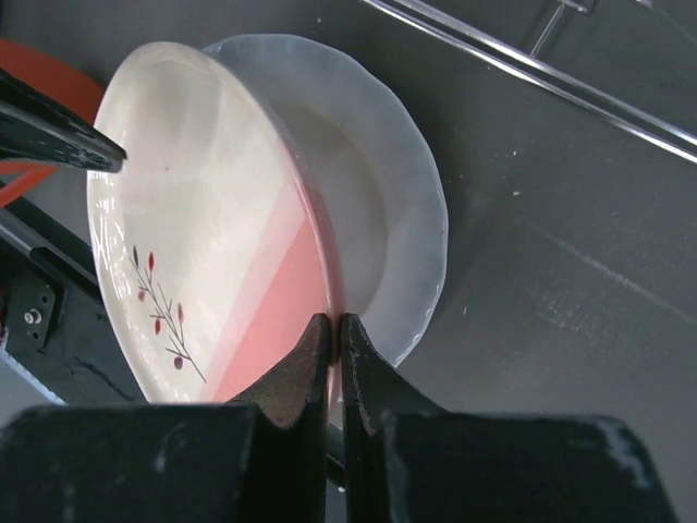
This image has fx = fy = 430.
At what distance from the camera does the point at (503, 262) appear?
About 237 millimeters
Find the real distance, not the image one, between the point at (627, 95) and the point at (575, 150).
About 32 millimeters
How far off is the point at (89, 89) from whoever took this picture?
About 292 millimeters
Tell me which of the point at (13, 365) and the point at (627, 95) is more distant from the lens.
The point at (13, 365)
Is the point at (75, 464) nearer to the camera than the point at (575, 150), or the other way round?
The point at (75, 464)
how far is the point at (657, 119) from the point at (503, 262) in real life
About 97 millimeters
